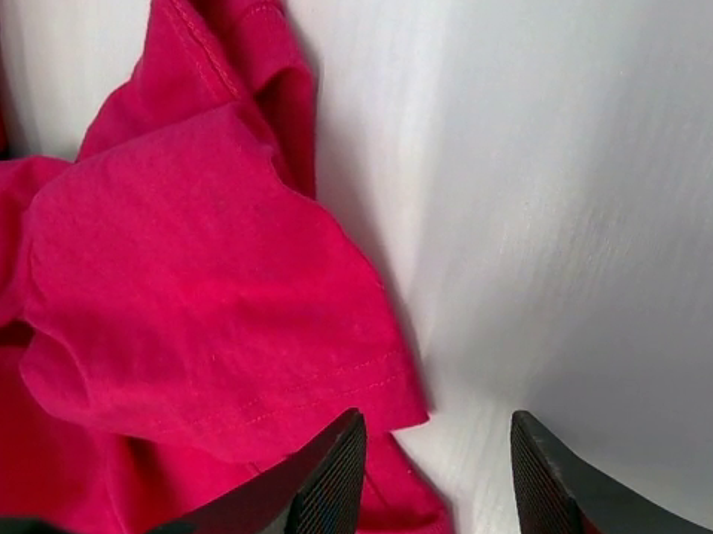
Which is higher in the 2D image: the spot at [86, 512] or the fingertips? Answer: the fingertips
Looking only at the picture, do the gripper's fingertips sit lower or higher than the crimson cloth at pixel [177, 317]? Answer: lower
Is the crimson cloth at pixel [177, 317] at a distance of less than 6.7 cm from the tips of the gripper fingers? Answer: nope
